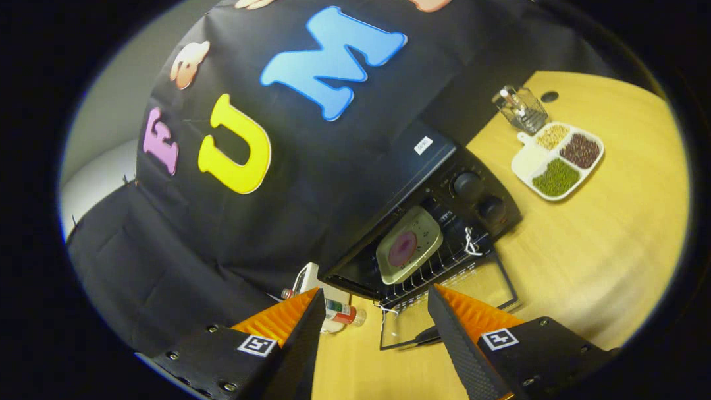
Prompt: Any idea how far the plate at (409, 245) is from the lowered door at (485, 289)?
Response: Roughly 0.175 m.

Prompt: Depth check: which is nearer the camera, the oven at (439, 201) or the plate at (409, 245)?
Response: the oven

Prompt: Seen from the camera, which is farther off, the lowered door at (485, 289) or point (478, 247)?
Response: It would be point (478, 247).

